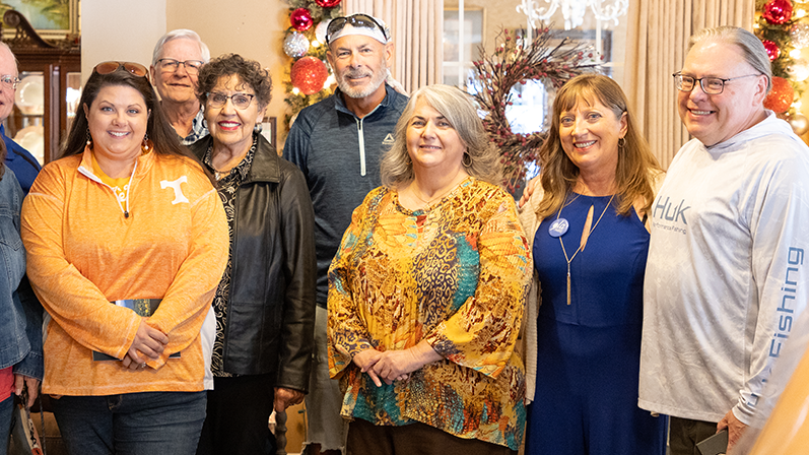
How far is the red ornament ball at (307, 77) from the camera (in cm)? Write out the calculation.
Endpoints: (307, 55), (307, 95)
Real span ≈ 23.0 cm
Apparent span = 95 − 55 = 40 px
Focal length ≈ 880 px
Distance = focal length × real span ÷ apparent span = 880 × 23.0 ÷ 40 = 506.0 cm
